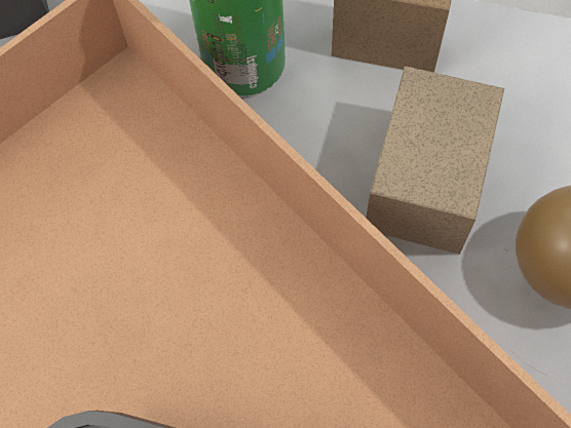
**Question:** The point at [119, 131] from the box at [434, 159], distance? (in cm)
**Answer:** I get 19.7 centimetres.

**Question:** Quick one: depth of the point at [5, 413]? (in cm)
**Answer:** I'd estimate 49.5 centimetres.

**Question:** Tell me the distance from the camera to the box at [434, 159]. (in cm)
**Answer:** That's 48.9 centimetres.

**Question:** How far away does the point at [194, 301] sit from the point where this was shot? (in cm)
**Answer:** 51.7 centimetres from the camera.

**Question:** Depth of the point at [20, 410] from the viewer? (in cm)
**Answer:** Close to 49.5 centimetres.

**Question:** Please report the distance between the lens and the point at [494, 399]. (in cm)
**Answer:** It's 47.7 centimetres away.

**Question:** Please estimate how far the point at [20, 410] lies from the point at [175, 332]. (in cm)
**Answer:** Straight line: 9.4 centimetres.

**Question:** depth from camera for the point at [175, 332]
(in cm)
**Answer:** Maybe 51.0 centimetres.

